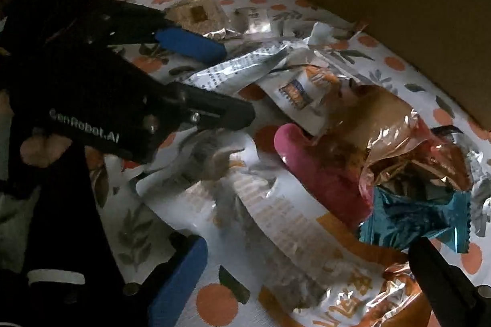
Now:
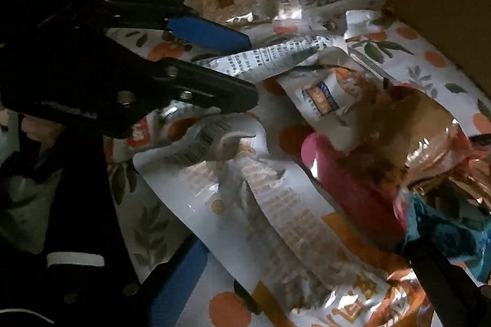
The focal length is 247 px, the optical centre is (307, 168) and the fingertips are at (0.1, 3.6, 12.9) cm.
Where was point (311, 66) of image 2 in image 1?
[283, 68]
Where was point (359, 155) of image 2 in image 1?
[328, 142]
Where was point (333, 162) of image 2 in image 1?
[302, 150]
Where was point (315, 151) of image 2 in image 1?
[286, 143]
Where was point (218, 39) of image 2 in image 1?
[199, 49]
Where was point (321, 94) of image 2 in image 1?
[296, 91]
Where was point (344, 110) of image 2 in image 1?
[317, 102]
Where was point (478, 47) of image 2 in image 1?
[434, 49]
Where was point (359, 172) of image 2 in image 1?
[327, 159]
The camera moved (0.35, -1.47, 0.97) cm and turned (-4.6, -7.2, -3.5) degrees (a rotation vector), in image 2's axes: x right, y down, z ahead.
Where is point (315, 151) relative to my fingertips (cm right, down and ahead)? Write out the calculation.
Match in image 1: (286, 143)
Lens distortion: small
Corrected for the turn = (286, 143) rotated by (4.6, 7.2, 3.5) degrees = (319, 123)
Disparity in y = 123 - 151 = -28 px
Pixels from centre = 123 - 168 = -45 px
Depth = (focal length * move down - pixels from centre * move ahead) / disparity = (247 * (-1.47) - (-45) * 0.97) / (-28) = (-363.09 - (-43.65)) / (-28) = -319.44 / (-28) = 11.4 cm
Right of the camera = (x - centre x) * depth / focal length = (315 - 307) * 11.4 / 247 = 0.4 cm
Down from the camera = (y - centre y) * depth / focal length = (151 - 168) * 11.4 / 247 = -0.8 cm
From the fingertips = (right, down, depth) - fingertips = (0.4, -0.8, 11.4) - (0.1, 3.6, 12.9) = (0.3, -4.4, -1.5) cm
Between the fingers? no
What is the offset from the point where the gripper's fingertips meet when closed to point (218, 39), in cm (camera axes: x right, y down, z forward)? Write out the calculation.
Match in image 1: (199, 49)
Lens distortion: too large to triangulate
Depth by eye: about 14.2 cm
Right of the camera: about -6.0 cm
Down from the camera: about -8.7 cm
From the fingertips = (right, down, depth) - fingertips = (-6.0, -8.7, 14.2) - (0.1, 3.6, 12.9) = (-6.1, -12.3, 1.3) cm
Between the fingers? no
